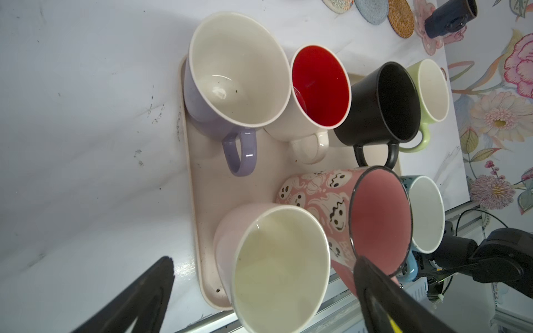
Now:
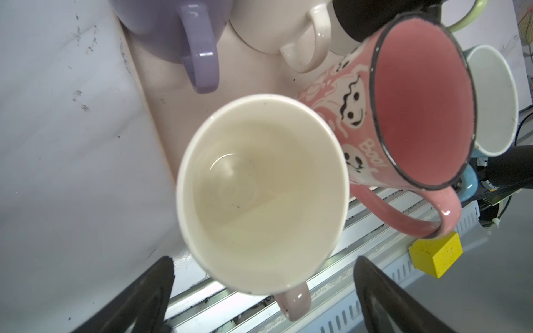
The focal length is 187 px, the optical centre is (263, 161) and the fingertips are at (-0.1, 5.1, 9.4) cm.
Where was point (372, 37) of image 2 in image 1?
[353, 177]
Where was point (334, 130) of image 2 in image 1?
[324, 226]
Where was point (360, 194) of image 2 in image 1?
[335, 264]
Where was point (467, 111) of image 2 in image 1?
[406, 226]
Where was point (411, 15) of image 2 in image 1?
[378, 167]
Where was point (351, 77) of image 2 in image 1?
[338, 197]
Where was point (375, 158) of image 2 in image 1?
[348, 253]
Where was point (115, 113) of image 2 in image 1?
[162, 170]
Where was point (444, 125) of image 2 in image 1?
[394, 231]
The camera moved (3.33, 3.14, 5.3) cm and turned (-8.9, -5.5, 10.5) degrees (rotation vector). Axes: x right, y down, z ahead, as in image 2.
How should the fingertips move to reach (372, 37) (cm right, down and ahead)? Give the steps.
Match in image 1: (353, 177)
Lens distortion: small, but non-square pixels can throw off triangulation
Depth by eye ≈ 9.4 cm
Right of the camera ≈ 5.5 cm
Down from the camera ≈ -5.9 cm
Offset = (right, down, depth) - fingertips = (5.5, -5.9, 9.4) - (-0.1, 5.1, 9.4) = (5.6, -11.0, 0.0) cm
If I closed now, would that point be between the fingertips? no
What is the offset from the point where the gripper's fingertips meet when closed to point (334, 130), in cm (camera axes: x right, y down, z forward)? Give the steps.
Match in image 1: (324, 226)
Lens distortion: small, but non-square pixels can throw off triangulation
Depth by eye ≈ 10.6 cm
Right of the camera ≈ 4.0 cm
Down from the camera ≈ -1.6 cm
Offset = (right, down, depth) - fingertips = (4.0, -1.6, 10.6) - (-0.1, 5.1, 9.4) = (4.1, -6.7, 1.2) cm
If I closed now, would that point be between the fingertips? no
